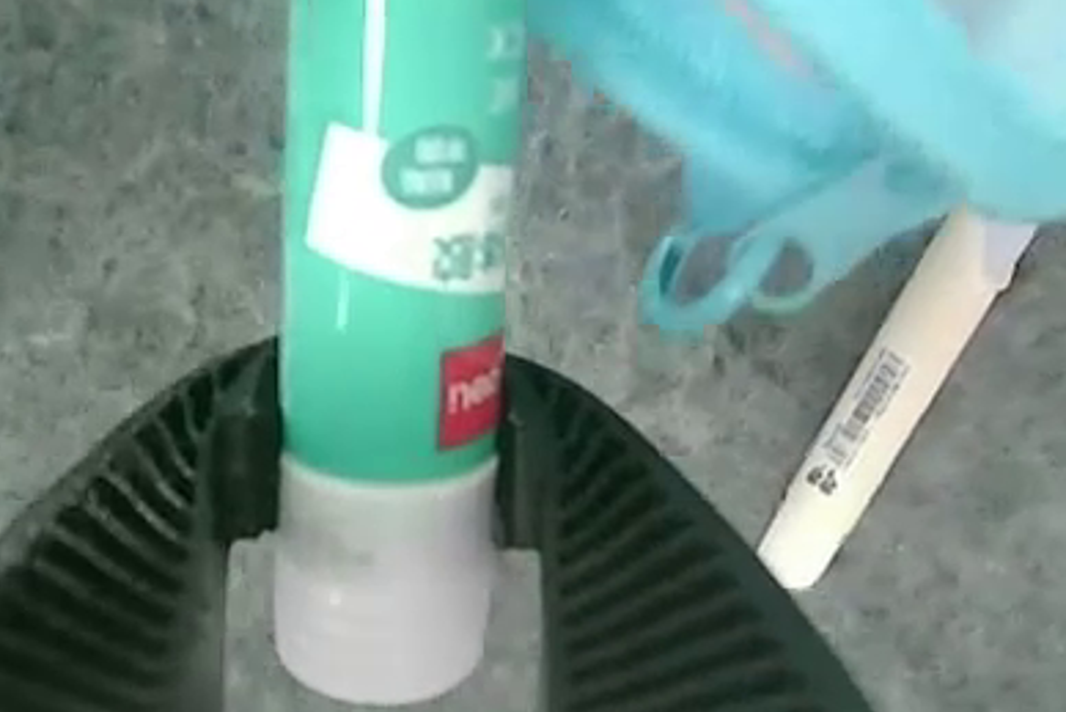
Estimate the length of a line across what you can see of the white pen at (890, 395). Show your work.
Physical size ~ 1.3 cm
Endpoints: (855, 374), (923, 414)
Size in pixels = sqrt((923 - 855)**2 + (414 - 374)**2) = 79 px
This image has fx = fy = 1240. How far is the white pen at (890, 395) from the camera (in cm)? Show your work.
Distance = focal length * physical size / size in pixels = 1240 * 1.3 / 79 = 20.4 cm
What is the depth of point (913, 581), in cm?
22.2
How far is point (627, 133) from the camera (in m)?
0.199
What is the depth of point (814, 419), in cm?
21.3
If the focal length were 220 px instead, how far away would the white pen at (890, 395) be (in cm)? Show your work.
Distance = focal length * physical size / size in pixels = 220 * 1.3 / 79 = 3.6 cm
